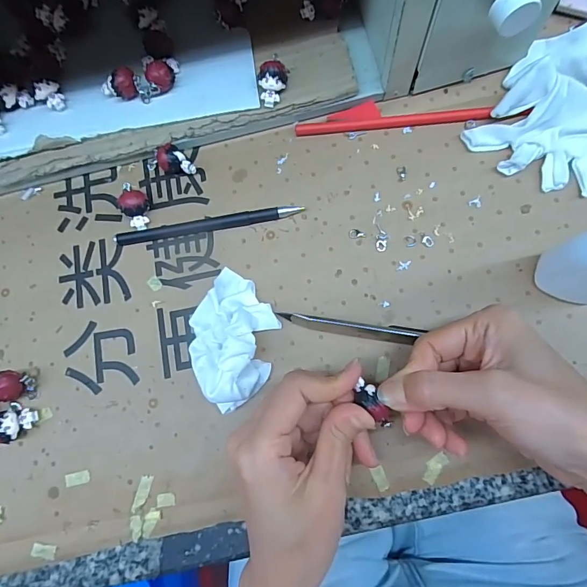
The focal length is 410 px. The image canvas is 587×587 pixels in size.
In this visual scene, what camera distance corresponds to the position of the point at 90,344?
284 millimetres

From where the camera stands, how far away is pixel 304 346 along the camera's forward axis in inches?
10.74

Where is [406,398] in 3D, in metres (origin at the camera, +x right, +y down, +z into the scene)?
(0.059, 0.055, 0.212)

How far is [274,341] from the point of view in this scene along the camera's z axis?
0.27 meters

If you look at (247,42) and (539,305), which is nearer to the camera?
(539,305)

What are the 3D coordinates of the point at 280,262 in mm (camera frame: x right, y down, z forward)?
(-9, -22, 289)

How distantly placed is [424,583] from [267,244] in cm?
32.4

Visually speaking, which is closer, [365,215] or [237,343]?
[237,343]

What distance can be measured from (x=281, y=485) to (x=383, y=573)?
265mm

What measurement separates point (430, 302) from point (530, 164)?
0.394 ft

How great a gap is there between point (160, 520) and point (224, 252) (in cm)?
18.1

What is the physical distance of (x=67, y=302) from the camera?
0.29 metres

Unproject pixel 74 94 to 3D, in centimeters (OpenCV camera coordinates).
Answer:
(-16.6, -15.1, 30.8)

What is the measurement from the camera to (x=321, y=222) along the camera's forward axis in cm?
29.3

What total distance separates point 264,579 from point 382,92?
32.2 centimetres

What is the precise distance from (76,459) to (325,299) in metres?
0.20

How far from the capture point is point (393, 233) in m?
0.29

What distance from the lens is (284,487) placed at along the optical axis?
196 millimetres

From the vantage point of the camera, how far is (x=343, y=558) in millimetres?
358

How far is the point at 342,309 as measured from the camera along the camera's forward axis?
277 millimetres

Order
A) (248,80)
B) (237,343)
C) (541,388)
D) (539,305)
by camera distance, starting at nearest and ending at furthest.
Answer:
(541,388)
(237,343)
(539,305)
(248,80)

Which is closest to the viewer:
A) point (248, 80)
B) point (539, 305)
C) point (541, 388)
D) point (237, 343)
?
point (541, 388)
